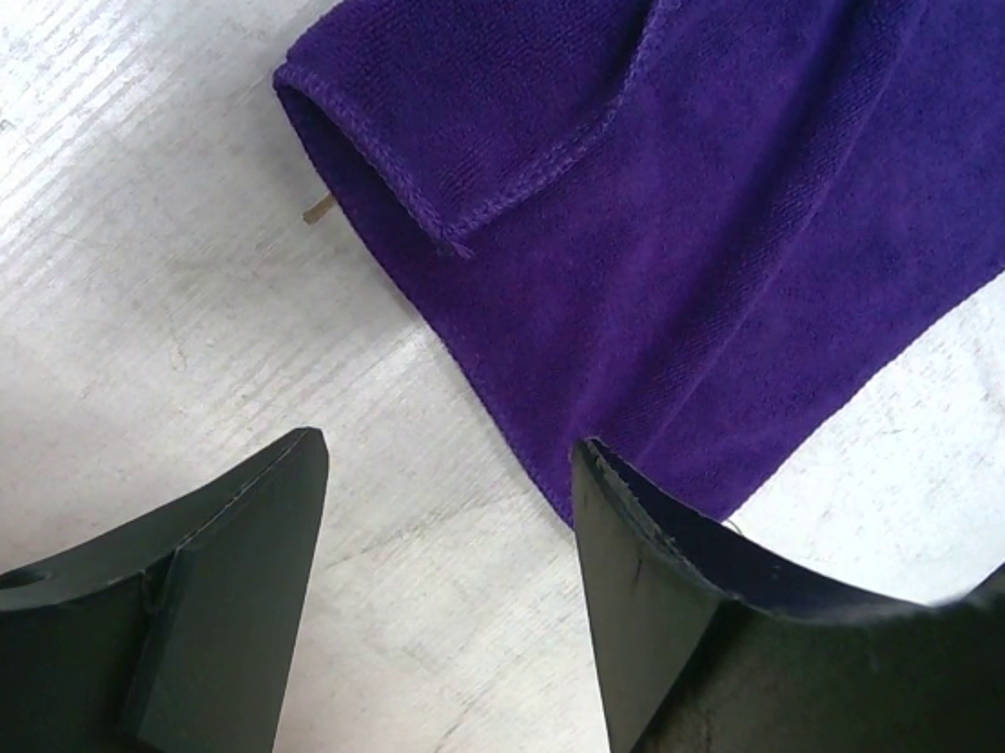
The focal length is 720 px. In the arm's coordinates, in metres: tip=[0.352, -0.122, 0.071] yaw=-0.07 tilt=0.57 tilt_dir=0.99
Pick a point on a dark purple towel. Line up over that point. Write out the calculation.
Dark purple towel: pixel (677, 178)
Going straight down, the gripper lands at: (391, 353)
Error right in the image ≈ 0.082 m
Error up in the image ≈ 0.046 m
Image right, in the arm's axes = (cos(yaw), sin(yaw)) = (cos(-0.07), sin(-0.07)) = (0.998, -0.070)
Image up, in the arm's axes = (-sin(yaw), cos(yaw)) = (0.070, 0.998)
Move = error right · image right + error up · image up = 0.082 · (0.998, -0.070) + 0.046 · (0.070, 0.998) = (0.085, 0.040) m
Goal = tip + move = (0.352, -0.122) + (0.085, 0.040) = (0.437, -0.082) m
Length of the move = √(0.085² + 0.040²) = 0.094 m
Lined up before moving (within 0.02 m)? 0.094 ≥ 0.02, so no
